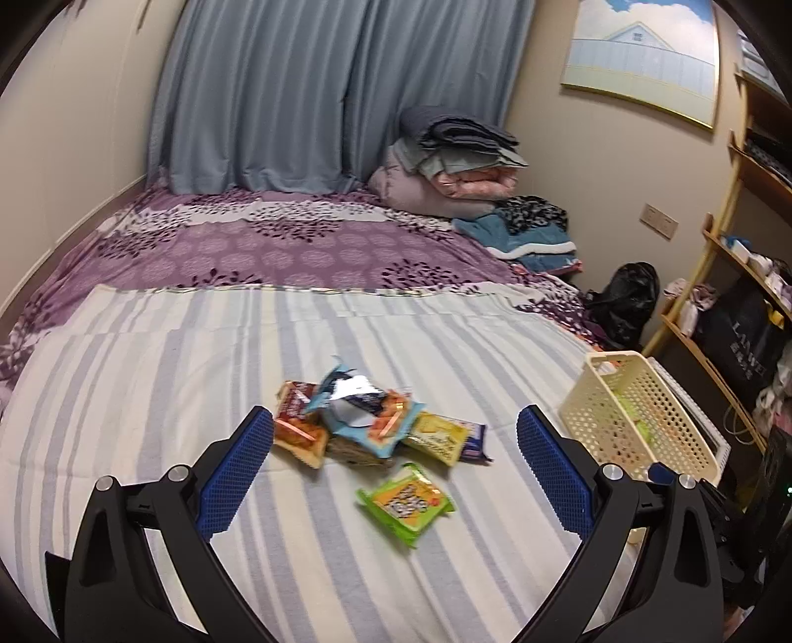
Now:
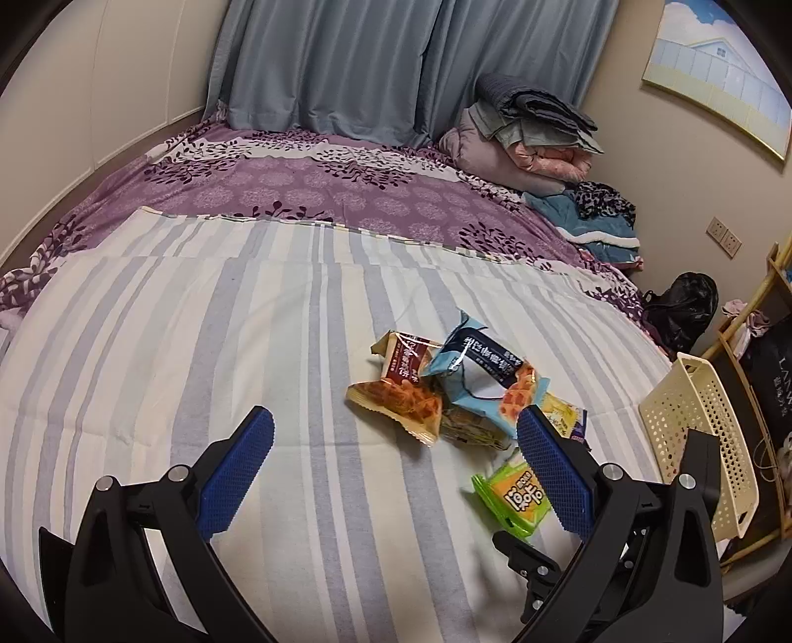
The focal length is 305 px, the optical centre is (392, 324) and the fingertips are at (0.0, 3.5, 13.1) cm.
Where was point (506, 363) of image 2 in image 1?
[370, 397]
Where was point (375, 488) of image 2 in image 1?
[284, 504]
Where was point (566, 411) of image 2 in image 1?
[454, 429]
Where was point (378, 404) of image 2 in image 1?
[277, 439]
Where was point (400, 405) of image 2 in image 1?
[290, 438]
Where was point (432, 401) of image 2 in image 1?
[316, 433]
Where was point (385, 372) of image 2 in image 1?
[278, 414]
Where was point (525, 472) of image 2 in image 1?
[408, 485]
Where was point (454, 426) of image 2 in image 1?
[342, 451]
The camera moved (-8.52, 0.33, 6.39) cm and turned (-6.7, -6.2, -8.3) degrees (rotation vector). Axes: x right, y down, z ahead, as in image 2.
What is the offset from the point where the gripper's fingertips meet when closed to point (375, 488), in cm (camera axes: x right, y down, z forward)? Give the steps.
In image 1: (284, 504)
Lens distortion: too large to triangulate
Estimated depth ≈ 20.3 cm
Right of the camera ≈ -1.2 cm
Down from the camera ≈ 12.3 cm
Offset = (right, down, depth) - fingertips = (-1.2, 12.3, 20.3) - (0.0, 3.5, 13.1) = (-1.2, 8.8, 7.2) cm
Would closing now pinch that exact spot? no
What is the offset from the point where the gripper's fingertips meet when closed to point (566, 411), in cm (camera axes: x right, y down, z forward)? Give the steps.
In image 1: (454, 429)
Lens distortion: too large to triangulate
Estimated depth ≈ 26.0 cm
Right of the camera ≈ 17.4 cm
Down from the camera ≈ 8.7 cm
Offset = (right, down, depth) - fingertips = (17.4, 8.7, 26.0) - (0.0, 3.5, 13.1) = (17.4, 5.2, 12.9) cm
Would closing now pinch that exact spot? no
